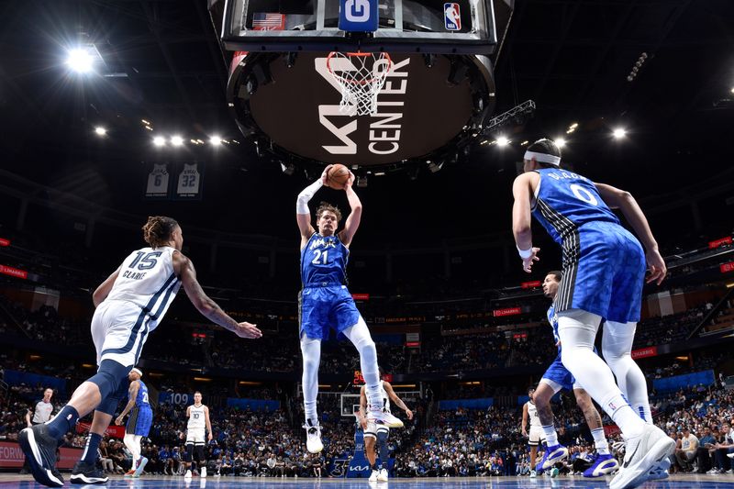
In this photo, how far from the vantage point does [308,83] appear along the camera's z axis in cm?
1001

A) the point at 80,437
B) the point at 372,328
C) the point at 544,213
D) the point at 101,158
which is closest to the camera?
the point at 544,213

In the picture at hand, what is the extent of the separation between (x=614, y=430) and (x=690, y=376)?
23.6 ft

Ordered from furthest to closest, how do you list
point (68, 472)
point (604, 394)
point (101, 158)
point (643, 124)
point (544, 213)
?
point (101, 158) > point (643, 124) > point (68, 472) > point (544, 213) > point (604, 394)

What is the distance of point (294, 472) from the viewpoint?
23250mm

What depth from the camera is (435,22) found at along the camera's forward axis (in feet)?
24.1

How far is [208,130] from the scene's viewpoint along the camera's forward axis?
22500 millimetres

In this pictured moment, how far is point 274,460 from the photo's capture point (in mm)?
23703

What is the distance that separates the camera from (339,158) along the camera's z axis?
1139 centimetres

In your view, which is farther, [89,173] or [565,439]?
[89,173]

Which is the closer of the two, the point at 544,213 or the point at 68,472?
the point at 544,213

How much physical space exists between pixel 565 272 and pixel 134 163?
96.0ft

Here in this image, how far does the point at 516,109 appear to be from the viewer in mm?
18344

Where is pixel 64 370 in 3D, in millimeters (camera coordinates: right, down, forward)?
(-17561, 7302, 29688)

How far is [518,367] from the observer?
3297 centimetres

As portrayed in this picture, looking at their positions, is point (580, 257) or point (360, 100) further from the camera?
point (360, 100)

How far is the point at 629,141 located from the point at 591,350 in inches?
982

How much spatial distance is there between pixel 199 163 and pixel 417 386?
23619mm

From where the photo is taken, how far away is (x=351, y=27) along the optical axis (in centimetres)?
545

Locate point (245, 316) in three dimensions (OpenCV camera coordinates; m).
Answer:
(-9.17, 5.40, 38.53)

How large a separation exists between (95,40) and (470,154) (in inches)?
638

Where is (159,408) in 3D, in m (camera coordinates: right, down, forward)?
(-11.96, 9.45, 29.41)

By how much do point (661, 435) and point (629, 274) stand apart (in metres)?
1.04
